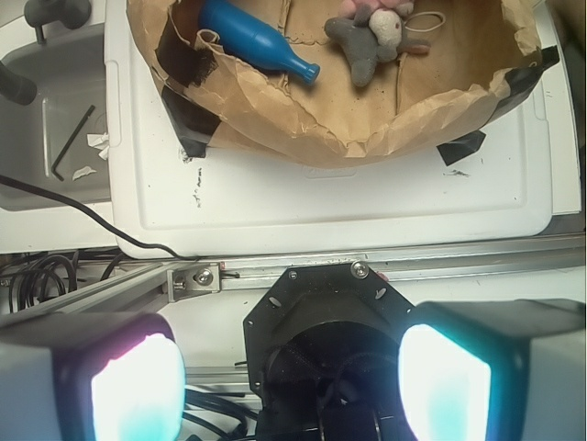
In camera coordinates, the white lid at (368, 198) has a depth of 28.2 cm.
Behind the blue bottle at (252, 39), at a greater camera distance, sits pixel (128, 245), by 6.4 cm.
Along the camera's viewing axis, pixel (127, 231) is 31.1 cm out.
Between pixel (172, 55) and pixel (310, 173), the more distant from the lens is pixel (310, 173).
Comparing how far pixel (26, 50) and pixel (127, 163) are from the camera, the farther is pixel (26, 50).
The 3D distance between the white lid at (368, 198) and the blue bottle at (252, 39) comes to 17.2 cm.
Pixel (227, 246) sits 30.0 cm from the camera.
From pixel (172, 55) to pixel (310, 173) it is 15.5 cm.
